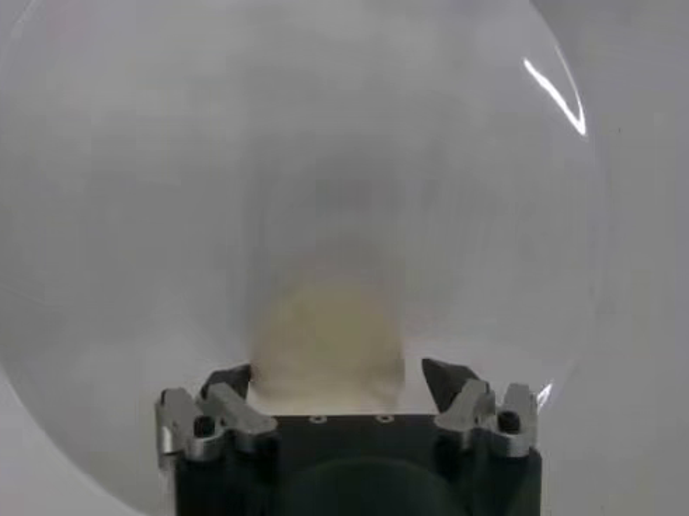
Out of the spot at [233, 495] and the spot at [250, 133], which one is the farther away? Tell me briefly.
The spot at [250, 133] is further.
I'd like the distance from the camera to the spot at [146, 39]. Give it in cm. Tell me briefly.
About 20.2 cm from the camera.
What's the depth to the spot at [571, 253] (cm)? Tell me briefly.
Looks like 27.2 cm.
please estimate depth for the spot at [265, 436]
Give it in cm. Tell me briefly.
The spot at [265, 436] sits about 14.5 cm away.
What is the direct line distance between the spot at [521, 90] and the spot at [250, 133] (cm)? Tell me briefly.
About 14.8 cm apart.
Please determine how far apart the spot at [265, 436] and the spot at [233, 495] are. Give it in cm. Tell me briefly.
It's about 2.1 cm.
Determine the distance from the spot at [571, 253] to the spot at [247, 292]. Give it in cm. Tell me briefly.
Just about 18.5 cm.
